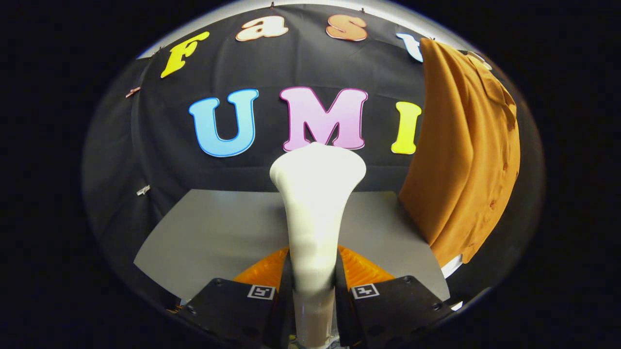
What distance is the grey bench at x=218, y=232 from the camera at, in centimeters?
22.5 cm.
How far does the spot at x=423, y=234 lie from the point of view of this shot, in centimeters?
20.0 cm.
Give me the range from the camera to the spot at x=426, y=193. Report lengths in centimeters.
19.8 cm.
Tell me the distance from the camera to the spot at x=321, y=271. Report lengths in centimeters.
10.0 cm.
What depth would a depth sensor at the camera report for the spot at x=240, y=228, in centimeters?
24.2 cm.
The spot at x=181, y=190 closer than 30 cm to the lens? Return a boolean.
False
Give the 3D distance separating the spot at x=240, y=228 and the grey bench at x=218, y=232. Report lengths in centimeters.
4.4 cm.
